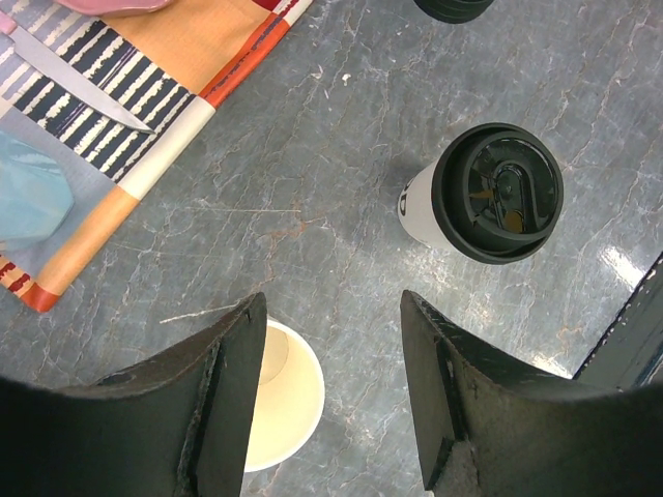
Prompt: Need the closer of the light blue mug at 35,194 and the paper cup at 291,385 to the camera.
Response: the light blue mug

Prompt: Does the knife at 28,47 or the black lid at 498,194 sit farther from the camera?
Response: the knife

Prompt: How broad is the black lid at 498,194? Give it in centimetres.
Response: roughly 8.0 centimetres

